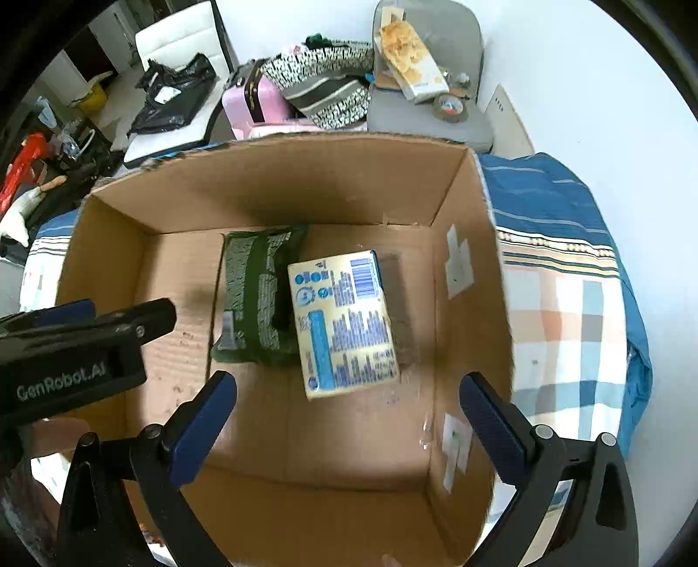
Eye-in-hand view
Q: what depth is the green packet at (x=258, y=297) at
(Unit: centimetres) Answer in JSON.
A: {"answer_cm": 19}
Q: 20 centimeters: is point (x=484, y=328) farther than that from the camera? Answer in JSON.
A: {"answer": false}
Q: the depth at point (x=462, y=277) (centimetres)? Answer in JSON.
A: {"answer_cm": 17}
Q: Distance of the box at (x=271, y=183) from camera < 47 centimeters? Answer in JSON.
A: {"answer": true}
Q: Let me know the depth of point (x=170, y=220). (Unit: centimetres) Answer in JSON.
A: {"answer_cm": 23}
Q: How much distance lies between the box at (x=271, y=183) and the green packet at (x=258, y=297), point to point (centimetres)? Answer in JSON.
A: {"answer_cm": 9}
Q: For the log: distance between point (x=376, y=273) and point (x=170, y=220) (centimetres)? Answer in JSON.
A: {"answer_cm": 22}
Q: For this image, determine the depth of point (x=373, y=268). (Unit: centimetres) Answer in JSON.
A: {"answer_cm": 18}
